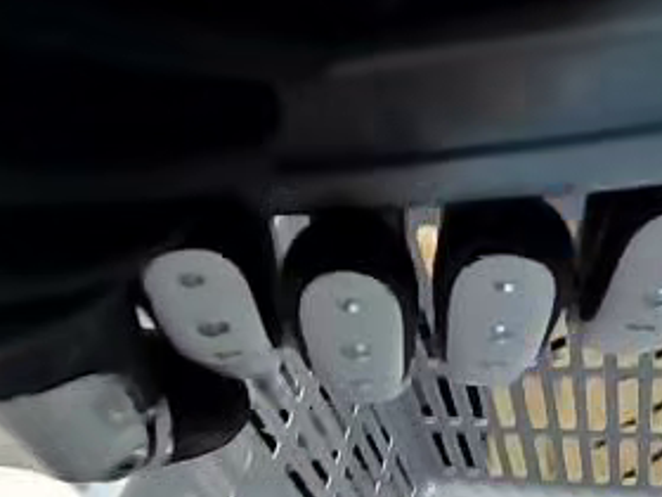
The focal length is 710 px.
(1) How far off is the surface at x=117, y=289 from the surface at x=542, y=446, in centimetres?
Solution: 31
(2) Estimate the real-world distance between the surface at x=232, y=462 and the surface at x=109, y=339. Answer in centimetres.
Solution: 16
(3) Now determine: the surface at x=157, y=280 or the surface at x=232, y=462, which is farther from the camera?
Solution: surface at x=232, y=462
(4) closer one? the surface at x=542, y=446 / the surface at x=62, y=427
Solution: surface at x=62, y=427
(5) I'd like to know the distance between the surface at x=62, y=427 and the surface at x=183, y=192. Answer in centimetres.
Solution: 4
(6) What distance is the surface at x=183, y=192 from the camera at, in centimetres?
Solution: 7
